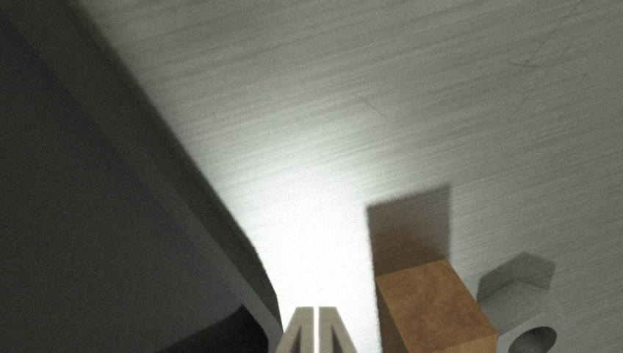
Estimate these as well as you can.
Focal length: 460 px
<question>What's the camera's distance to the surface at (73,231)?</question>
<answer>156 mm</answer>
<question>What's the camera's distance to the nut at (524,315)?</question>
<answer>206 mm</answer>
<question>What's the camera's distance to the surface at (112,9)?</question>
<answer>127 mm</answer>
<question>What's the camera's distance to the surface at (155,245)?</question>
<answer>166 mm</answer>
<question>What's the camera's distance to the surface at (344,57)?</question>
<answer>148 mm</answer>
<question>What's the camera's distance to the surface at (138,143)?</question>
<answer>126 mm</answer>
